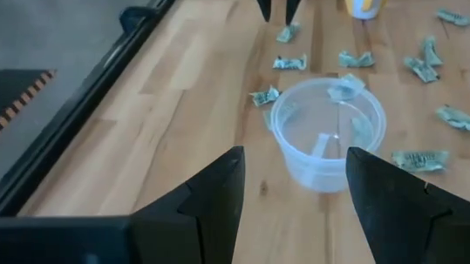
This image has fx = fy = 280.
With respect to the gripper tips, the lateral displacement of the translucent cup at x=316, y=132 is 1.8 in to the right.
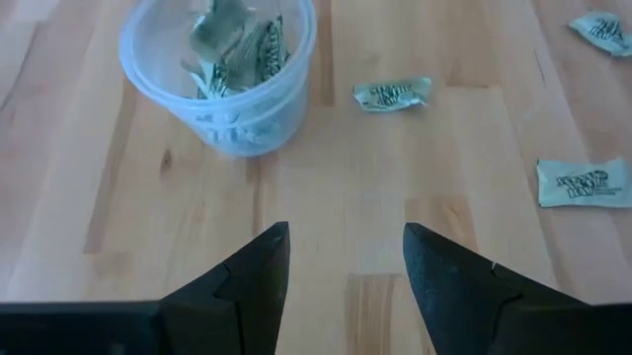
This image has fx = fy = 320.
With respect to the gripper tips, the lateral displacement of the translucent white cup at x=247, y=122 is 1.9 in to the left.
